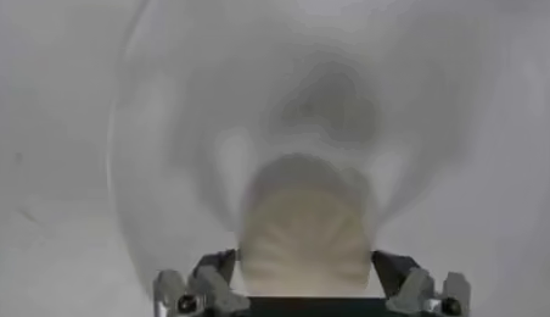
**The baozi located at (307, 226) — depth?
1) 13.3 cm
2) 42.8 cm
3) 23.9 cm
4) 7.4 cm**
3

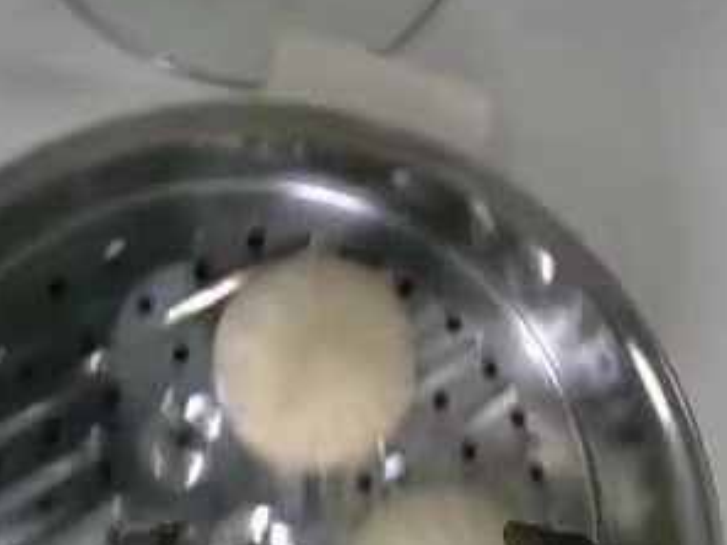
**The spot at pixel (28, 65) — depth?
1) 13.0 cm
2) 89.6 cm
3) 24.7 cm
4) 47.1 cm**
4

